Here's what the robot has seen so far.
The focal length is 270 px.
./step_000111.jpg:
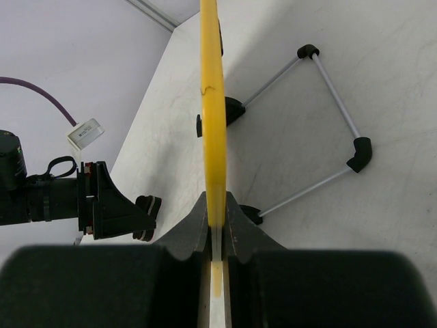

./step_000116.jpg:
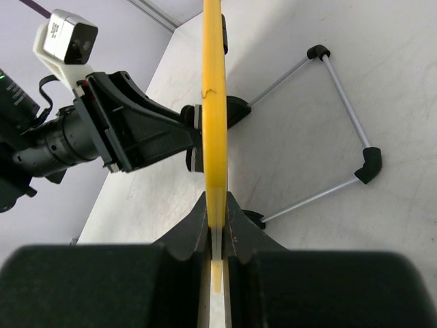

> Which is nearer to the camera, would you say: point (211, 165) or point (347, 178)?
point (211, 165)
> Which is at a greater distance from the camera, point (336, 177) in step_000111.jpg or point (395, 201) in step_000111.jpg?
point (336, 177) in step_000111.jpg
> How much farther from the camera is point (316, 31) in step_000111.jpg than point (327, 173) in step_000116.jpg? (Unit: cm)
7.5 cm
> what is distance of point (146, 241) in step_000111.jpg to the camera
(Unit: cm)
43.2 cm
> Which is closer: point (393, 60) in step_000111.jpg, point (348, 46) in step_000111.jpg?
point (393, 60) in step_000111.jpg
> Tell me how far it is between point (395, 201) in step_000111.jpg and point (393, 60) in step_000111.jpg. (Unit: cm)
11.2 cm
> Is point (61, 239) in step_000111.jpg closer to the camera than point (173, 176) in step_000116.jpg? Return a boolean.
false
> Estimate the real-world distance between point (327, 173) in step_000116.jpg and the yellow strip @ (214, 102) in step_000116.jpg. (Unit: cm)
16.4 cm
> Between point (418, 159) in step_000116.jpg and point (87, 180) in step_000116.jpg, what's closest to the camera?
point (418, 159) in step_000116.jpg
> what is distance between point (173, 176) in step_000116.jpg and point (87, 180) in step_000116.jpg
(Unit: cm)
47.0 cm
